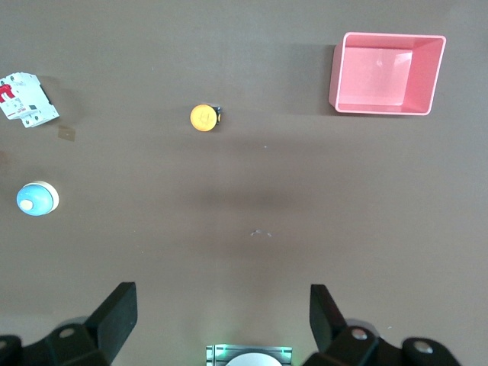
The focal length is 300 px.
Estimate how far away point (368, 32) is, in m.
0.470
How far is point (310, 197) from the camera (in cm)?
55.9
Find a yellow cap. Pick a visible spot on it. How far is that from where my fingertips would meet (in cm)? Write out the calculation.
Where the fingertips would meet: pixel (226, 291), depth ≈ 16.4 cm
Yellow cap: pixel (203, 114), depth ≈ 43.5 cm
Ahead = object depth - fingertip depth = 43.5 - 16.4 = 27.1 cm
Right of the fingertips ≈ -5.1 cm
Down from the fingertips ≈ -16.2 cm
Total distance = √(ahead² + right² + down²) = √(27.1² + (-5.1)² + (-16.2)²) = 32.0 cm
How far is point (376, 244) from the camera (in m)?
0.590
